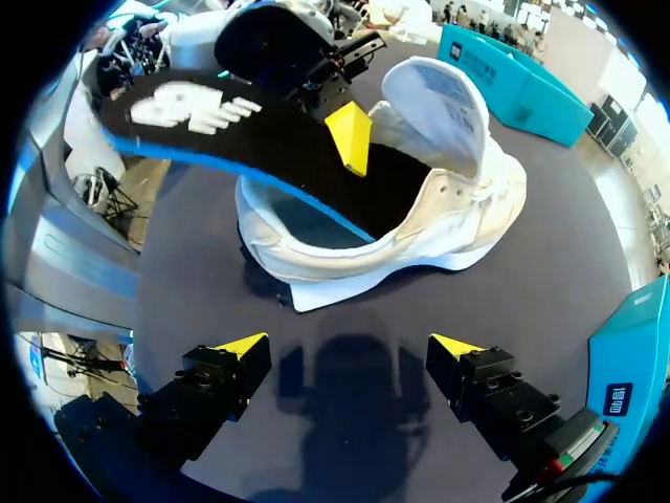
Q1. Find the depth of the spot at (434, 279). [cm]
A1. I'd estimate 19.9 cm.

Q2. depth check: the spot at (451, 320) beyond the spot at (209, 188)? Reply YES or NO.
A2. NO

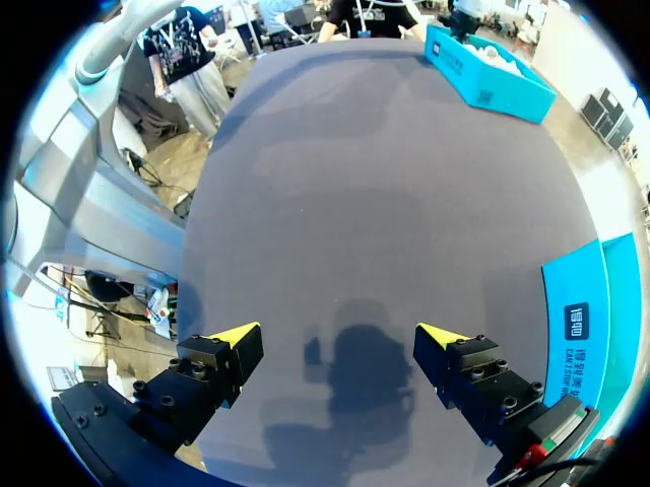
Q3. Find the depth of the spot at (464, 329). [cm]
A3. I'd estimate 23.9 cm.

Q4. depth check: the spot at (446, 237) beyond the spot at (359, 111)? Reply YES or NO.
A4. NO

